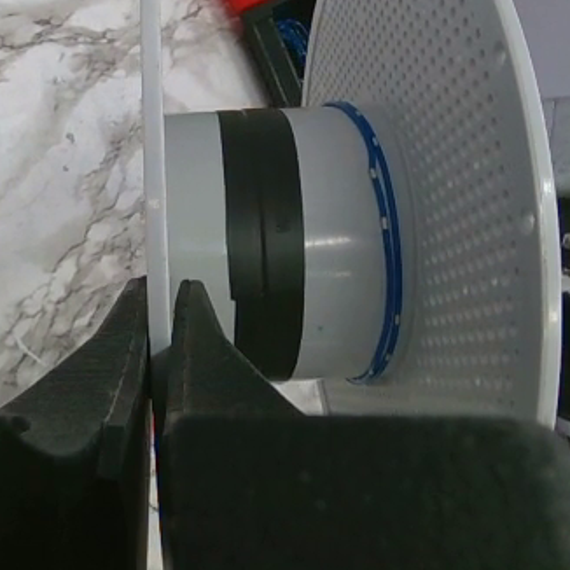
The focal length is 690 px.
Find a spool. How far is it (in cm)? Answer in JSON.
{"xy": [366, 233], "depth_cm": 17.2}
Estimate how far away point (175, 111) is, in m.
0.59
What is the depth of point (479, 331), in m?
0.14
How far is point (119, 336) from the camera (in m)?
0.11
